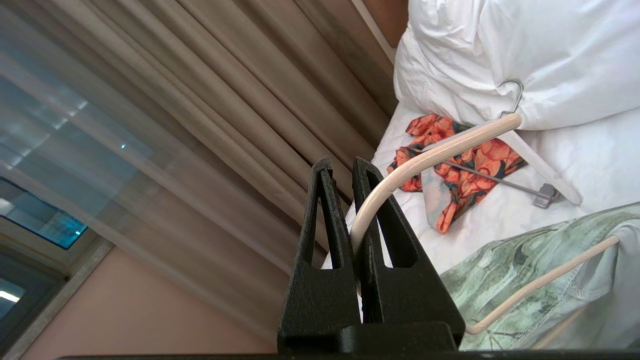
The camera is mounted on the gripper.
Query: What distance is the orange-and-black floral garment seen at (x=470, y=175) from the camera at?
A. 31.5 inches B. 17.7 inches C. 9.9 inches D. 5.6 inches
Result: A.
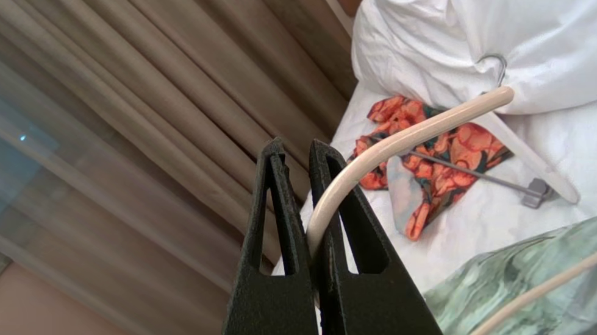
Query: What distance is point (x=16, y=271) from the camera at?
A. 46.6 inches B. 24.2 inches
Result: A.
